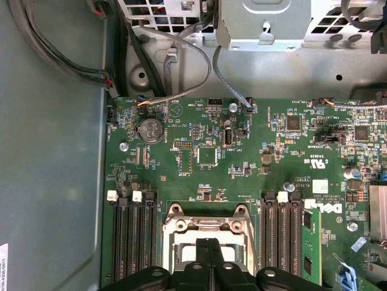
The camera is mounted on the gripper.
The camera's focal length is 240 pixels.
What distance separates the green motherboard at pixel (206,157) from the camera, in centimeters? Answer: 21 centimeters from the camera.
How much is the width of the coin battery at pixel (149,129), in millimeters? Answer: That'd be about 22 millimeters.
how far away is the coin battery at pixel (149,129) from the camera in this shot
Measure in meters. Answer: The depth is 0.20 meters.
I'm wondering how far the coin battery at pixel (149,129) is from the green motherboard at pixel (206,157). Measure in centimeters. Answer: Approximately 5 centimeters.
